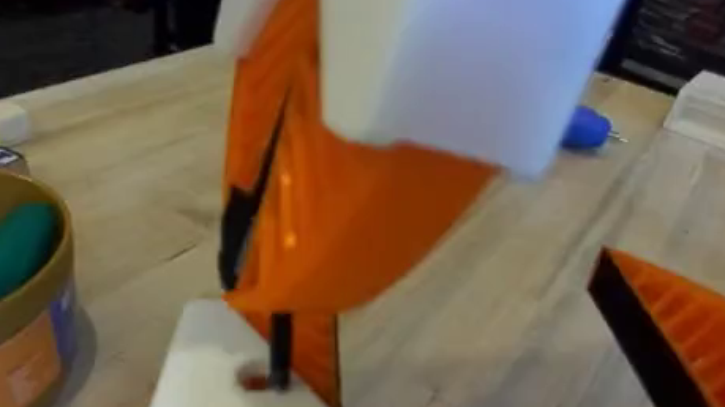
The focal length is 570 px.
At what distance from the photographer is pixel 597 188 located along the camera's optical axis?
1.997 ft

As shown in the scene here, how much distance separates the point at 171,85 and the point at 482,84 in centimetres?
63.4

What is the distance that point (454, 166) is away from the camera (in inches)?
3.74

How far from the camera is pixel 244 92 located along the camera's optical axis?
0.154 metres

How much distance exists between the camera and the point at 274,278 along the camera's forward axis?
0.390 ft

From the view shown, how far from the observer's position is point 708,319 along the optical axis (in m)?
0.106

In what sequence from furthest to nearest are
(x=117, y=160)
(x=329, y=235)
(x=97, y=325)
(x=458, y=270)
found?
(x=117, y=160) > (x=458, y=270) > (x=97, y=325) > (x=329, y=235)

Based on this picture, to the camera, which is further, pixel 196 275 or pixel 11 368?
pixel 196 275

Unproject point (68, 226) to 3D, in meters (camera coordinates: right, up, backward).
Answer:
(-0.145, -0.011, -0.276)

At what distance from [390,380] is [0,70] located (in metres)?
2.614

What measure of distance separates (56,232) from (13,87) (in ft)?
7.726

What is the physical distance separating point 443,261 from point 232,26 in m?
0.338

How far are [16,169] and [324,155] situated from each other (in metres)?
0.423

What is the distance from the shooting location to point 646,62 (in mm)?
1772

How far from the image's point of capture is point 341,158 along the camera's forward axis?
0.103 metres

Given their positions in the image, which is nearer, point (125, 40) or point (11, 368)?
point (11, 368)

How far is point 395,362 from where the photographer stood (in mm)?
365

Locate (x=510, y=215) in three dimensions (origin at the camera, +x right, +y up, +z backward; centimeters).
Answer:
(13.6, -1.1, -53.9)

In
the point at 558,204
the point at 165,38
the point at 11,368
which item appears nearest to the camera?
the point at 11,368

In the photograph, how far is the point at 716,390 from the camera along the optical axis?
96 millimetres

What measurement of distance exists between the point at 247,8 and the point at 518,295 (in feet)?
1.157

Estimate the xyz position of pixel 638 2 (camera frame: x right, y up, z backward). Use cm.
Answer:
(79.1, 57.5, -173.8)
